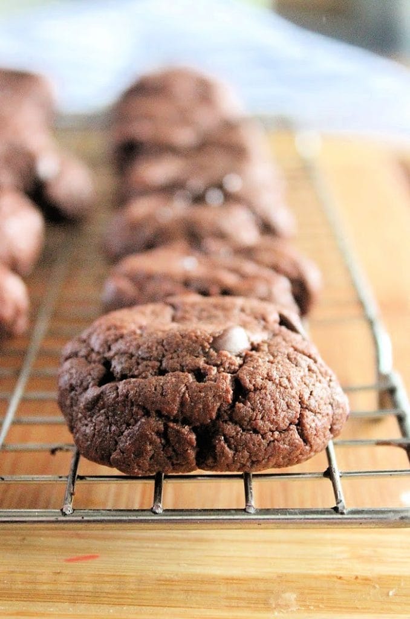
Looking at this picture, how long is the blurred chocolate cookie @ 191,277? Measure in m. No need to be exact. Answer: 0.05 metres
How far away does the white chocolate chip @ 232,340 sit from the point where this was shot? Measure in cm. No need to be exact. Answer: 26 centimetres
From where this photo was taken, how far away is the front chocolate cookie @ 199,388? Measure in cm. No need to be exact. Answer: 25 centimetres
